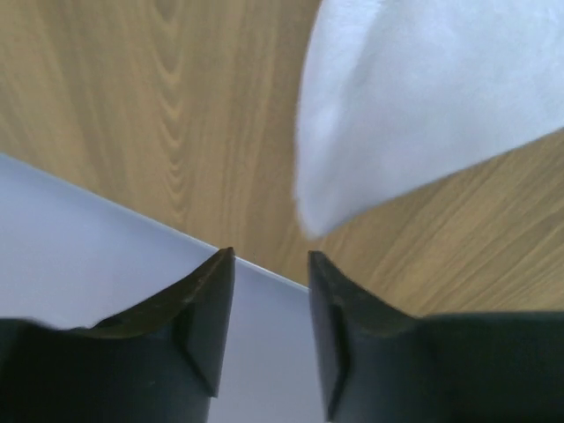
Let me know the depth of the point at (543, 48).
(A) 6.2cm
(B) 12.4cm
Answer:
B
Find which of the point at (461, 265) and the point at (229, 91) lies farther from the camera.
(A) the point at (229, 91)
(B) the point at (461, 265)
Answer:
B
Find the distance between the point at (55, 364) and the camera.
(A) 3.9cm
(B) 6.5cm
(C) 2.3cm
(D) 10.9cm
Answer:
A
Estimate the true distance between the point at (229, 91) and the point at (80, 122).
(A) 24.6cm
(B) 12.7cm
(C) 91.7cm
(D) 47.5cm
Answer:
B
The point at (94, 140) is how far from the camera?
(A) 74.9cm
(B) 43.0cm
(C) 14.2cm
(D) 24.7cm
Answer:
D
